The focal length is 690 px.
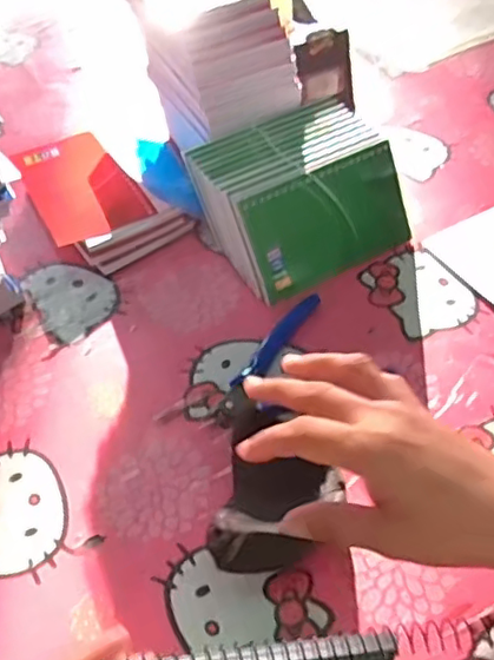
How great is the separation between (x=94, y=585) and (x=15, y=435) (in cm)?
11.4

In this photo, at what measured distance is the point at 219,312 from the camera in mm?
503

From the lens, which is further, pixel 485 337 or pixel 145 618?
pixel 485 337

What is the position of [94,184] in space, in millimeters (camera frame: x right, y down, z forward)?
(-121, -116, 552)

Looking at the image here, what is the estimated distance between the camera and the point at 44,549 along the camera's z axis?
15.50 inches

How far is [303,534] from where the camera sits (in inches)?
13.24

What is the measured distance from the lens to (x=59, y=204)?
0.540 metres

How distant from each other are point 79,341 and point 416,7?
57.5 cm

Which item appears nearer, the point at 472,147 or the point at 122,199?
the point at 122,199

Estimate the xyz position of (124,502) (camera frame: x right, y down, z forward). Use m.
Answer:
(-0.073, 0.102, 0.411)

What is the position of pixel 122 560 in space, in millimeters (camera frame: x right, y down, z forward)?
(-70, 129, 389)

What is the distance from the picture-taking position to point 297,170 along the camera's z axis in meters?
0.493

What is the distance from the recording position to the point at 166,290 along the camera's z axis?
0.516 m

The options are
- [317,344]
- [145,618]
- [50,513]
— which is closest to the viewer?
[145,618]

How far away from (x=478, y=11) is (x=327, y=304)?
479 millimetres

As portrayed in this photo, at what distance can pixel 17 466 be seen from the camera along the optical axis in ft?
1.400

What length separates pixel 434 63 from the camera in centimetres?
72.0

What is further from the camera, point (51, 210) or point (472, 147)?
point (472, 147)

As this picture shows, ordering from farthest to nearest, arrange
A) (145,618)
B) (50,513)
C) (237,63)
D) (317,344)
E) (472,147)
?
(472,147)
(237,63)
(317,344)
(50,513)
(145,618)

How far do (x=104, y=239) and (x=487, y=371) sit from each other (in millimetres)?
289

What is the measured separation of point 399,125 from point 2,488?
46.7 cm

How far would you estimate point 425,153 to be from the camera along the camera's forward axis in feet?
1.993

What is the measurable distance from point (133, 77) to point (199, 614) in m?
0.527
